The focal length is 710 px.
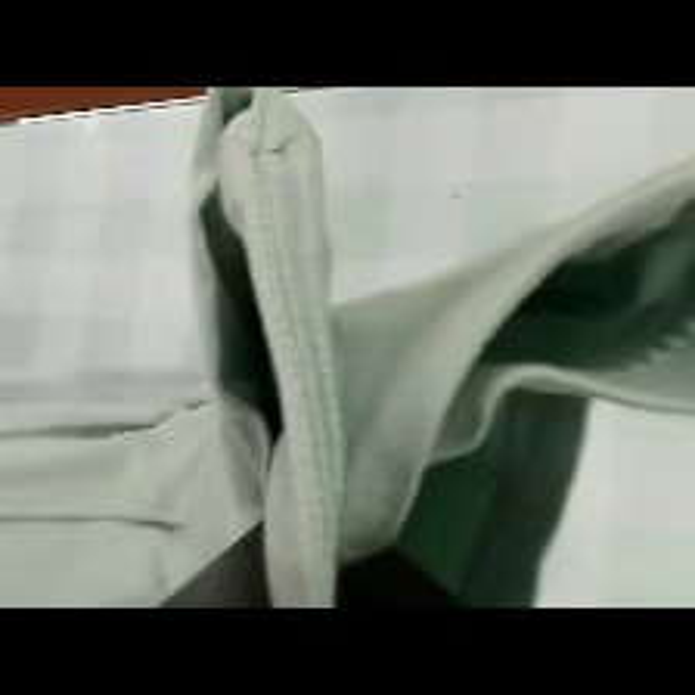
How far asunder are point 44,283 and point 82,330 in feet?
0.159

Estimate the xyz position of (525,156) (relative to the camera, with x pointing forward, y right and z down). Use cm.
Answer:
(33.9, 10.7, -10.9)

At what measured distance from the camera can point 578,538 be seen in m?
0.307

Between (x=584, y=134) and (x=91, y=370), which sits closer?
(x=584, y=134)

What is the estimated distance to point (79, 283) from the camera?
0.457 metres

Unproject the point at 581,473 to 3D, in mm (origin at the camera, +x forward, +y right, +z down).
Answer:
(310, 122, 38)

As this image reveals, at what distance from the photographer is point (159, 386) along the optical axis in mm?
417

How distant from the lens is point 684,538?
29.1cm

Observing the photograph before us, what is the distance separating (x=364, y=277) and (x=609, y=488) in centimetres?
15.4

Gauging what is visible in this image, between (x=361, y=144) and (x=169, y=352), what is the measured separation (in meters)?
0.160

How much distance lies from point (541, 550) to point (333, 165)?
0.221 metres

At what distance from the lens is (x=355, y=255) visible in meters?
0.371

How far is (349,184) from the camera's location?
37.6 cm

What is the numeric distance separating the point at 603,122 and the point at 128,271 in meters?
0.274

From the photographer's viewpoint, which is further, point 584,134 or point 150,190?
point 150,190

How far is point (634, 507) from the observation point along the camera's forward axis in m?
0.300

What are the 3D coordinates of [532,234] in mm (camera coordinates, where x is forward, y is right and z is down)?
(332, 107, -71)

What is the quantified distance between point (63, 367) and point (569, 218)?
30.9 centimetres

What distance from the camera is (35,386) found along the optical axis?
0.460 m

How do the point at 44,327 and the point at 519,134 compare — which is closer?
the point at 519,134

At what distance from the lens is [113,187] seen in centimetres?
45.4
